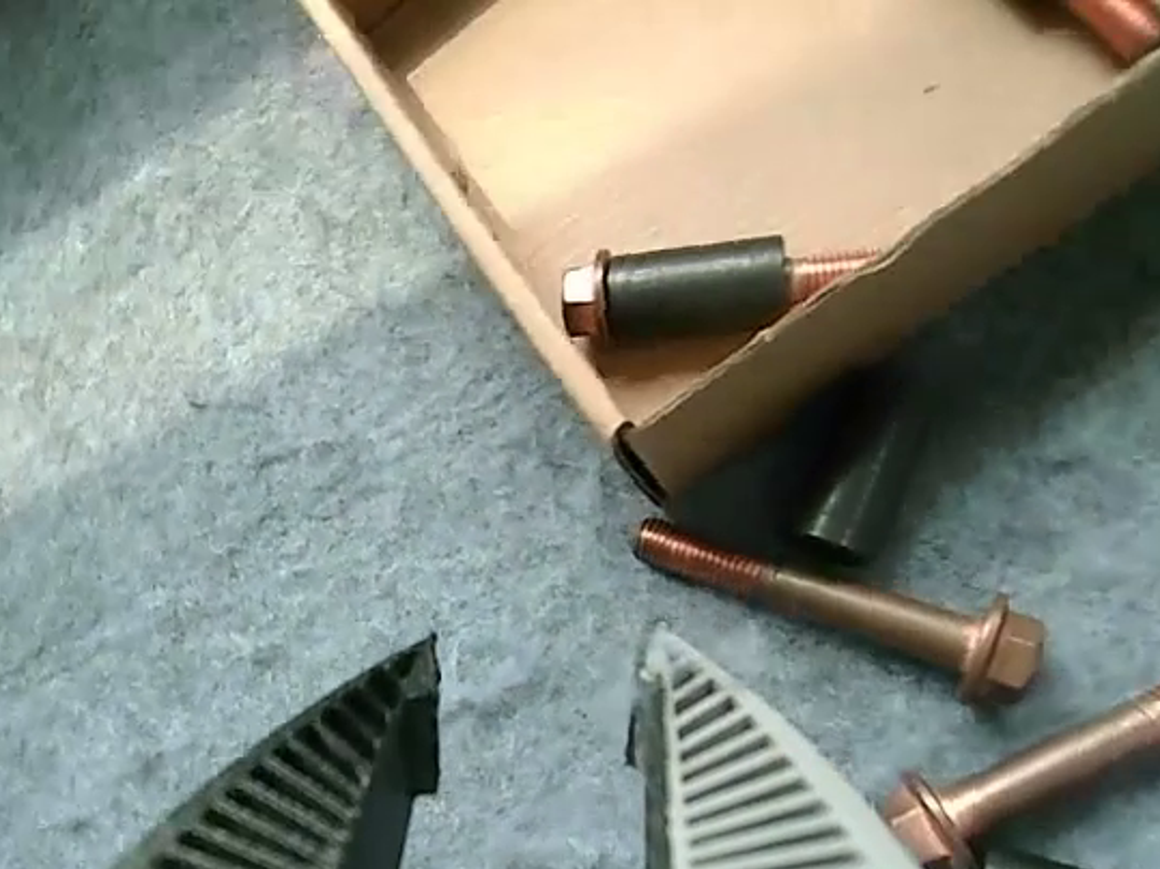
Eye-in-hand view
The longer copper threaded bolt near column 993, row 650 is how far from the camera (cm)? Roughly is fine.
16 cm.

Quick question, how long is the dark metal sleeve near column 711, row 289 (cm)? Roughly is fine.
3 cm.

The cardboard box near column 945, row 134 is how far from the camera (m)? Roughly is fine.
0.19 m.

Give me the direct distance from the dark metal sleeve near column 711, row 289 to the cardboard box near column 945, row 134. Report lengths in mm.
59 mm.

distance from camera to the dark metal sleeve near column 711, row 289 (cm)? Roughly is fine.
19 cm.

